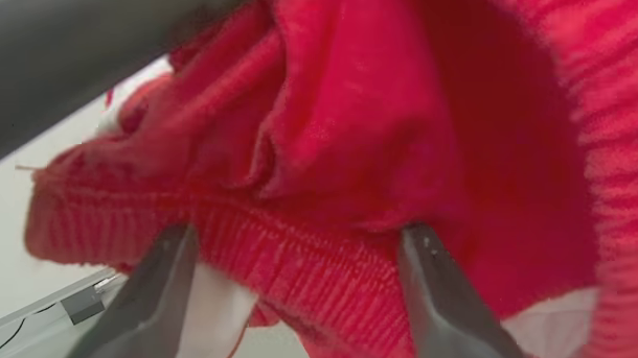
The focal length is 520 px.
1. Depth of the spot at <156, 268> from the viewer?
0.089 m
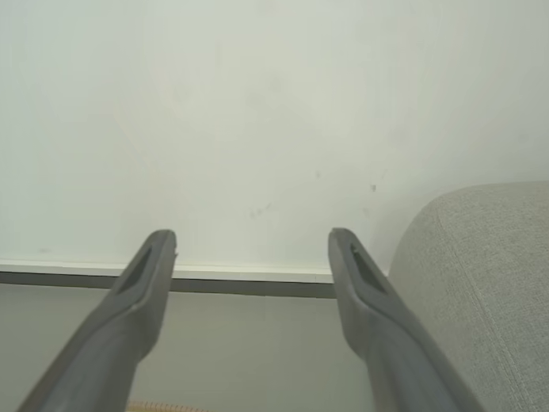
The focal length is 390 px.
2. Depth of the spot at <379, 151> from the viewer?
0.611 m
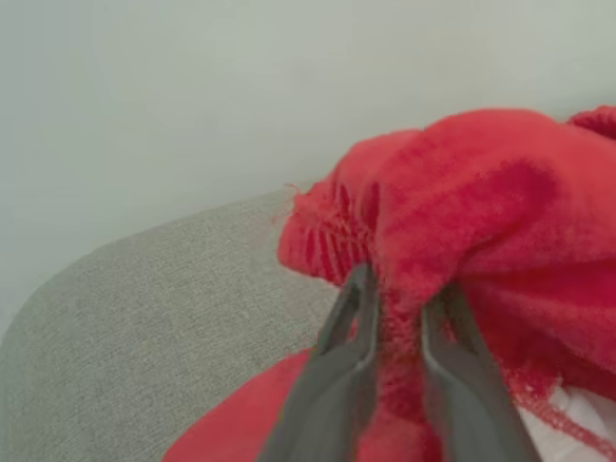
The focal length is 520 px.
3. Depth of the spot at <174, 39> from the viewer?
0.423 m
